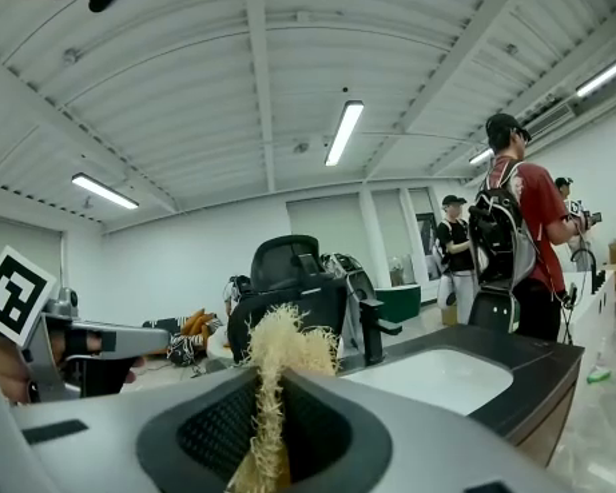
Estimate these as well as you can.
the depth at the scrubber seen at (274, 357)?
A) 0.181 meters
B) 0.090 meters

B) 0.090 meters

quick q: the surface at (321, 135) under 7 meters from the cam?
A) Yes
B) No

A) Yes

